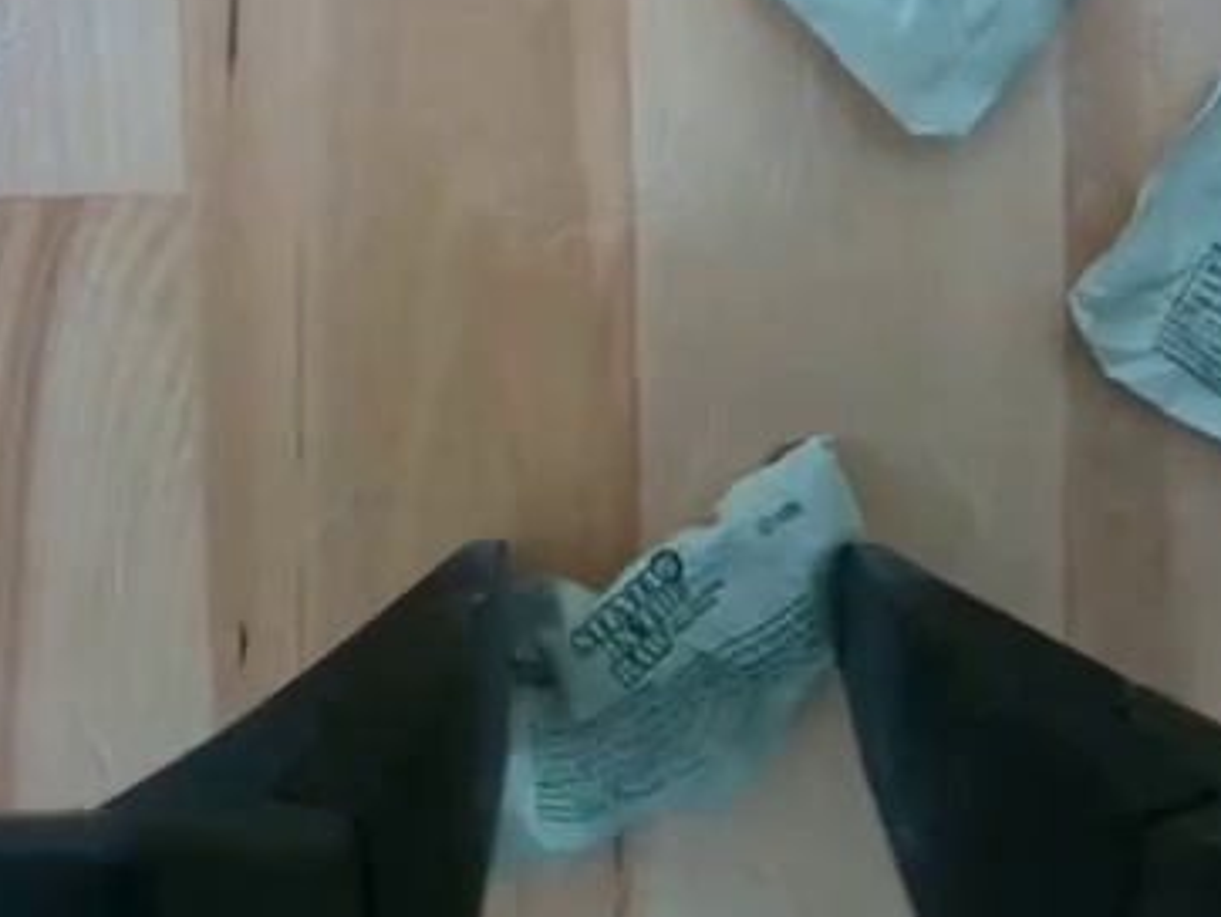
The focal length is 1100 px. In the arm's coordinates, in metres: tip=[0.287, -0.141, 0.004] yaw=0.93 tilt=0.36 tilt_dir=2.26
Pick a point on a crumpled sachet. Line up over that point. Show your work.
Crumpled sachet: pixel (659, 665)
Spot straight below the gripper: (680, 591)
Error right in the image ≈ -0.003 m
Error up in the image ≈ -0.006 m
Image right, in the arm's axes = (cos(yaw), sin(yaw)) = (cos(0.93), sin(0.93)) = (0.598, 0.802)
Image up, in the arm's axes = (-sin(yaw), cos(yaw)) = (-0.802, 0.598)
Move = error right × image right + error up × image up = -0.003 × (0.598, 0.802) + (-0.006) × (-0.802, 0.598) = (0.003, -0.006) m
Target = tip + move = (0.287, -0.141) + (0.003, -0.006) = (0.290, -0.147) m
Distance to move = √(0.003² + (-0.006)²) = 0.007 m
Already lined up (within 0.02 m)? 0.007 < 0.02, so yes
